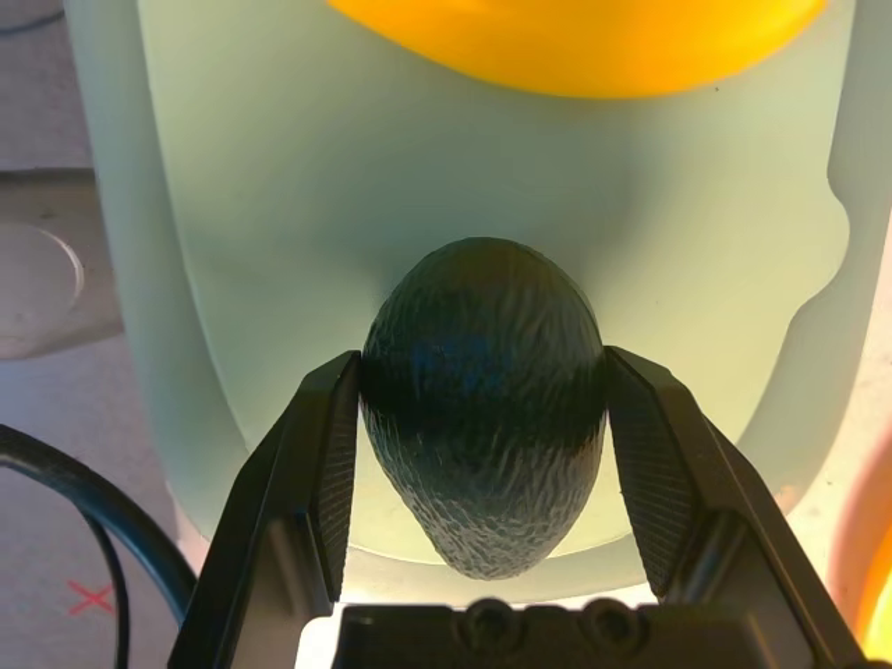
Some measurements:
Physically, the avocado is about 8.1 cm in length.
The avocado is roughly 5.3 cm across.
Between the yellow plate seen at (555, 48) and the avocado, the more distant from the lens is the yellow plate.
